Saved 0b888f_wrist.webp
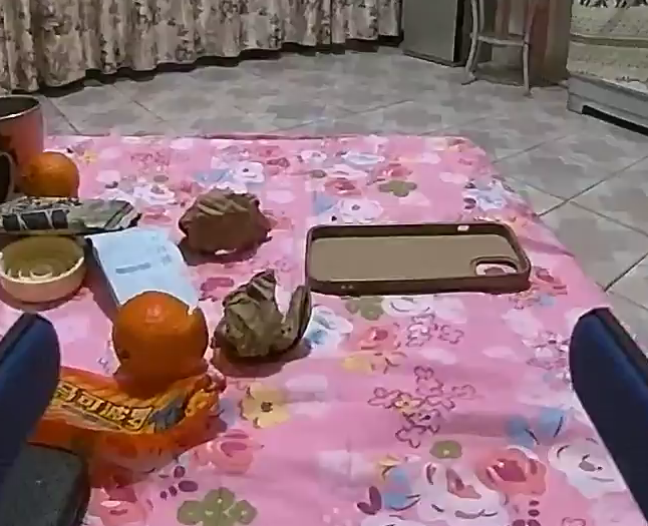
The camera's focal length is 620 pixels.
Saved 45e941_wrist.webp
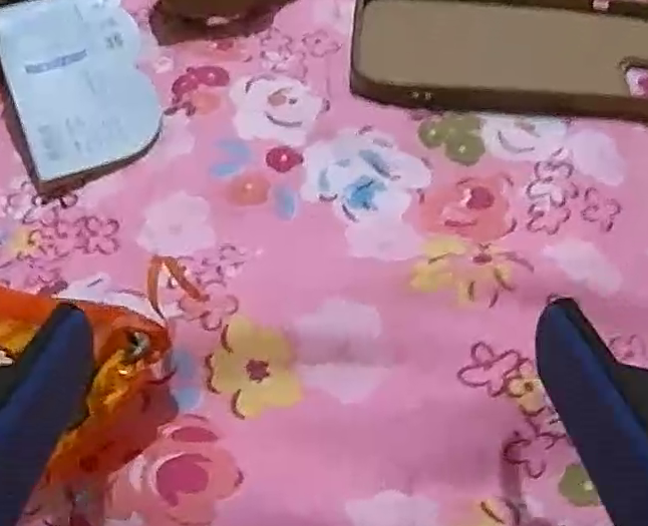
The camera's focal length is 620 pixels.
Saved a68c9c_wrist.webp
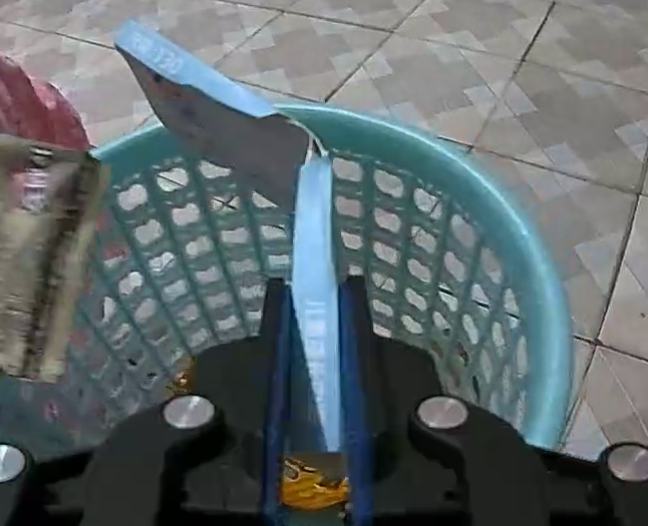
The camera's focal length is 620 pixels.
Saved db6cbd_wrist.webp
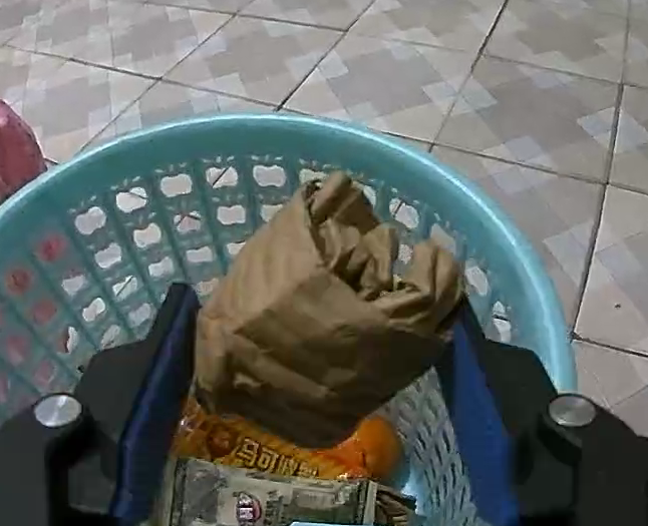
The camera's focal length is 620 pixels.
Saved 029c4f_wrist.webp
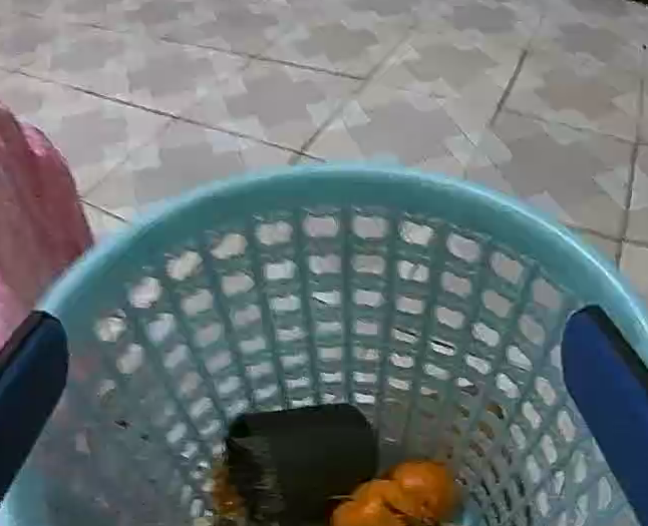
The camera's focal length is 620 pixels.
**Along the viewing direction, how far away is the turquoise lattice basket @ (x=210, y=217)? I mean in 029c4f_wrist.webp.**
281 mm

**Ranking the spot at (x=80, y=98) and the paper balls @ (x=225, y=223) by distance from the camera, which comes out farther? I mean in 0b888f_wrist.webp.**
the spot at (x=80, y=98)

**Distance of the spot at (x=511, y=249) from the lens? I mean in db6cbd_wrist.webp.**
216 mm

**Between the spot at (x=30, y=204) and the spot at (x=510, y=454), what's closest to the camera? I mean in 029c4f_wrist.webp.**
the spot at (x=510, y=454)

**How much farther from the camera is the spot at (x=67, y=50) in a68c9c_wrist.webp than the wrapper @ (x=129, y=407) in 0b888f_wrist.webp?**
1145 mm

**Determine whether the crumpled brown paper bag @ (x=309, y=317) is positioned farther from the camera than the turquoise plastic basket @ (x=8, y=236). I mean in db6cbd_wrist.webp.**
no

